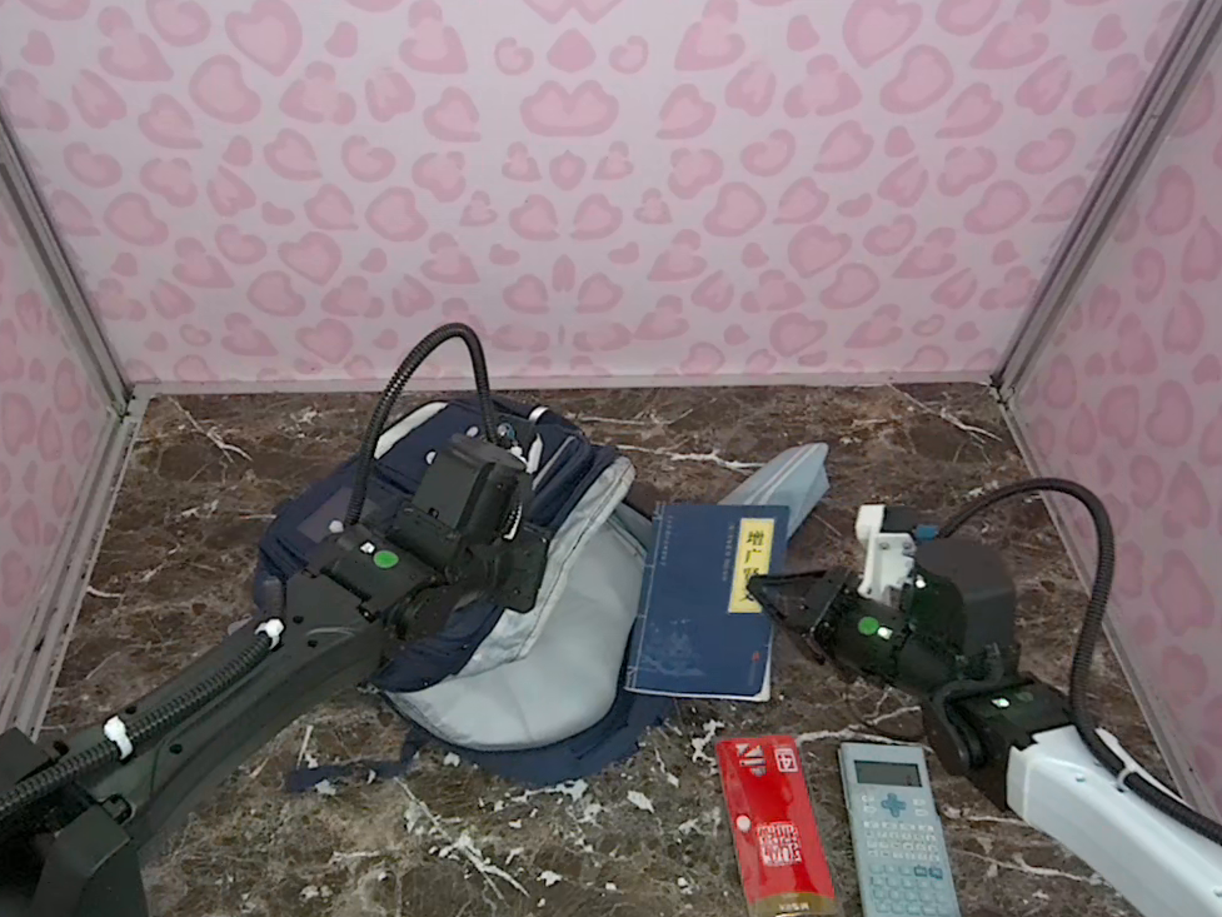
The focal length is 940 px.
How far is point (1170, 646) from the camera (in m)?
0.99
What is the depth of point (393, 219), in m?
1.08
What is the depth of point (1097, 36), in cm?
92.3
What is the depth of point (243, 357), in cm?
123.2
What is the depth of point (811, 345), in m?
1.23
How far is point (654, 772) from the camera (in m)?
0.90
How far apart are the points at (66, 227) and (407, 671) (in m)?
0.65
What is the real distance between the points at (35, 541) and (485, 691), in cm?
57.4
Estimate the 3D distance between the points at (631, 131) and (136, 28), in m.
0.51
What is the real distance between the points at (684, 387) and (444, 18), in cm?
54.5
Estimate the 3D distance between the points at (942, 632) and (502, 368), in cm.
71.9
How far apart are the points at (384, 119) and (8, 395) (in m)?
0.52
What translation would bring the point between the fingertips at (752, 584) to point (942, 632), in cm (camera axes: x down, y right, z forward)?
1.1, 9.0, -17.6
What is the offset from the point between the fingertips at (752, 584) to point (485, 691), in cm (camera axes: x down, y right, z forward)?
11.7, -24.1, 9.2
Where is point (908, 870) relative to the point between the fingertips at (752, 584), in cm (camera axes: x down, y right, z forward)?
25.1, 13.5, -1.1
